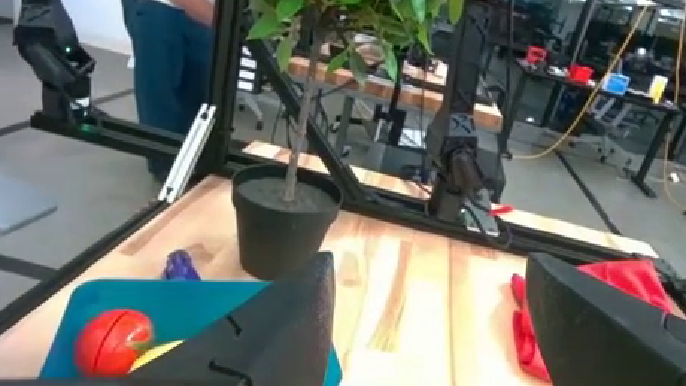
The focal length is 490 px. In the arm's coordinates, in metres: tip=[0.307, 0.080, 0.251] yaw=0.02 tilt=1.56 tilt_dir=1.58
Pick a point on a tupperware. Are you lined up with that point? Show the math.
Tupperware: pixel (73, 327)
Going straight down, the gripper lands: below the picture
Error right in the picture ≈ -0.195 m
Error up in the picture ≈ 0.189 m
Picture right, in the arm's axes = (cos(yaw), sin(yaw)) = (cos(0.02), sin(0.02)) = (1.000, 0.020)
Picture up, in the arm's axes = (-sin(yaw), cos(yaw)) = (-0.020, 1.000)
Move = error right × picture right + error up × picture up = -0.195 × (1.000, 0.020) + 0.189 × (-0.020, 1.000) = (-0.199, 0.185) m
Goal = tip + move = (0.307, 0.080) + (-0.199, 0.185) = (0.108, 0.265) m
Length of the move = √((-0.199)² + 0.185²) = 0.272 m
Lined up (within 0.02 m)? 0.272 ≥ 0.02, so no
